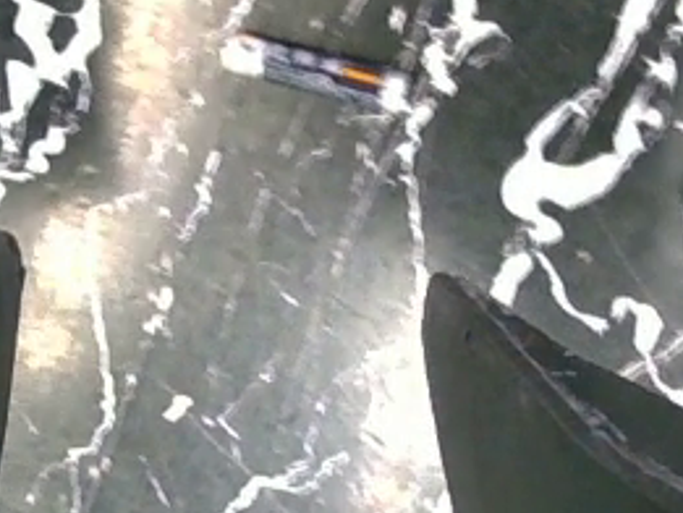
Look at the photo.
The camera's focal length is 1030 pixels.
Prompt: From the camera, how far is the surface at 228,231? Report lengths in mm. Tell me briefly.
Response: The surface at 228,231 has a depth from the camera of 254 mm.

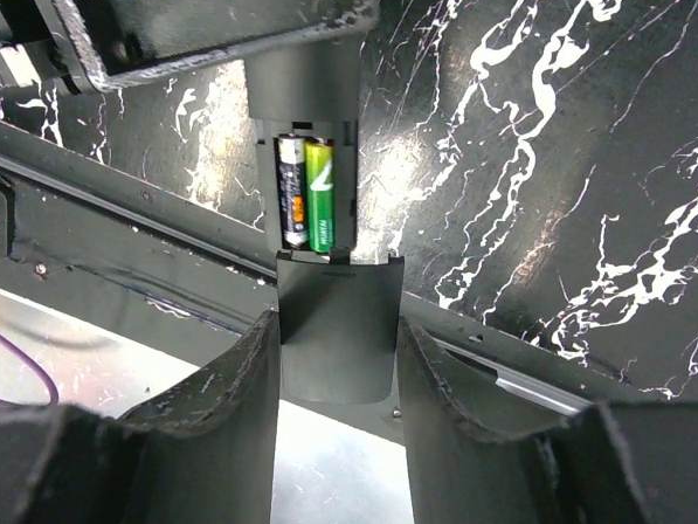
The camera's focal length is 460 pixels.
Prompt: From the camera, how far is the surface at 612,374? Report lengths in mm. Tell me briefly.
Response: The surface at 612,374 has a depth from the camera of 387 mm.

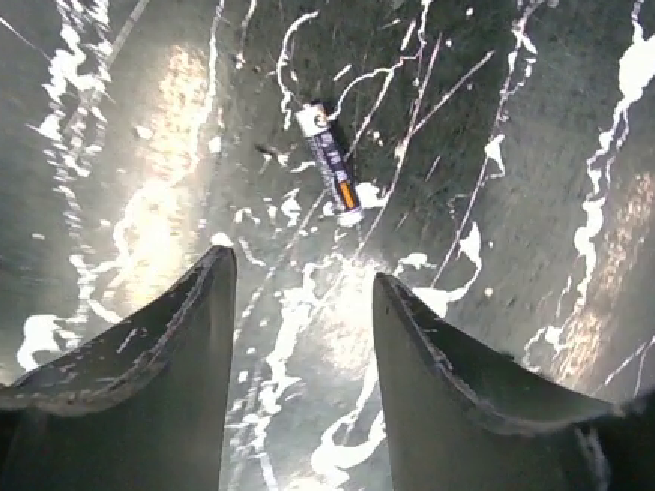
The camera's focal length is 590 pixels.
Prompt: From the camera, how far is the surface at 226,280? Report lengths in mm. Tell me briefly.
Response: The surface at 226,280 has a depth from the camera of 136 mm.

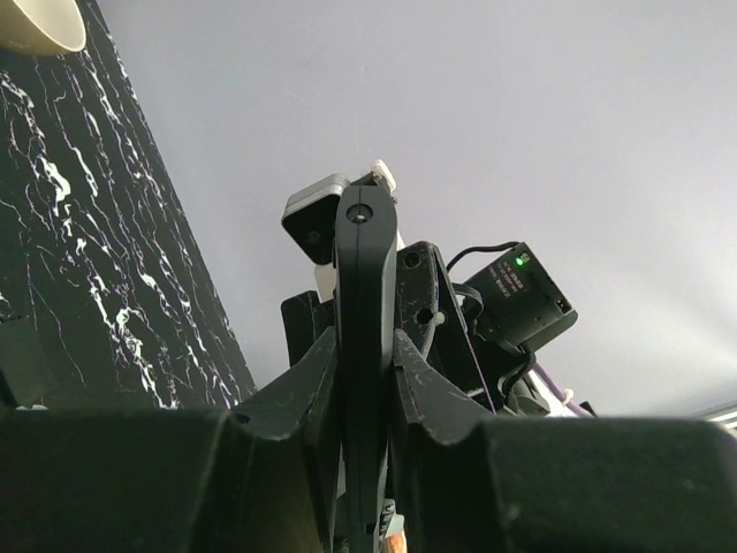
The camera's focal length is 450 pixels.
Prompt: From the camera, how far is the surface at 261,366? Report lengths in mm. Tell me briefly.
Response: The surface at 261,366 has a depth from the camera of 793 mm.

